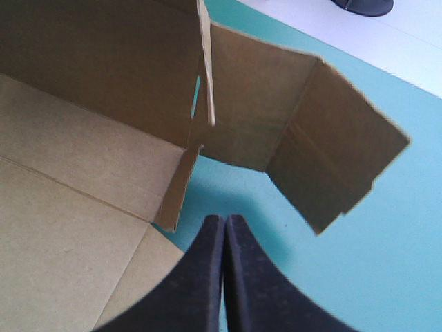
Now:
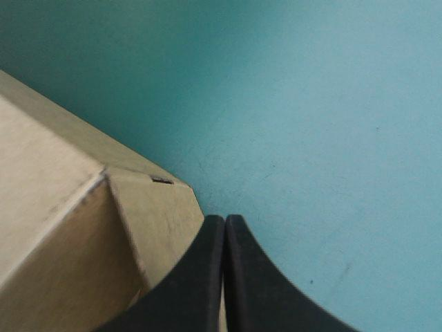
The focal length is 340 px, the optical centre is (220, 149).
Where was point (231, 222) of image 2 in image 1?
on the gripper
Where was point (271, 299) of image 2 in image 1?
on the gripper
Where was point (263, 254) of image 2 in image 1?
on the gripper
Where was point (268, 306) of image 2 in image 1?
on the gripper
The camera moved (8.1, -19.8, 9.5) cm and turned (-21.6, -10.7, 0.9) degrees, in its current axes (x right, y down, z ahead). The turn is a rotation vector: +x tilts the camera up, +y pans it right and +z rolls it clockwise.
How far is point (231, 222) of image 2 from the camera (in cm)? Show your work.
Match in image 1: it moves with the camera, so can't triangulate
Depth ≈ 11.1 cm
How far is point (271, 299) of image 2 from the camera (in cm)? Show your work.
Match in image 1: it moves with the camera, so can't triangulate
Depth ≈ 7.1 cm
